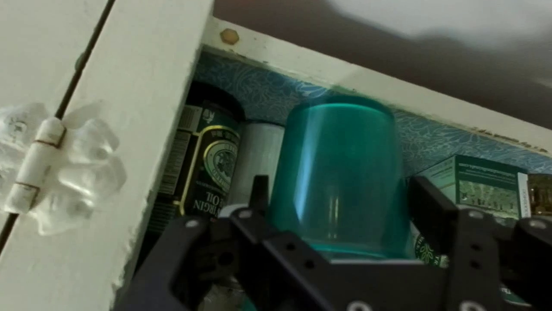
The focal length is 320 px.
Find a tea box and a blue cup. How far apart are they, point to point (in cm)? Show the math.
Tea box: pixel (487, 181), depth ~ 26.8 cm
Blue cup: pixel (345, 151), depth ~ 15.8 cm
Difference in the image plane ~ 14.5 cm
Depth difference = 26.8 - 15.8 = 11.0 cm
Total distance = sqrt(difference in the image plane**2 + depth difference**2) = sqrt(14.5**2 + 11.0**2) = 18.2 cm
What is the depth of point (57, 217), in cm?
12.6
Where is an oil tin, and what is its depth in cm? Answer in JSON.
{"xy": [215, 159], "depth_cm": 21.9}
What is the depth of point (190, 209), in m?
0.201
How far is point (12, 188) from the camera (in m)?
0.122
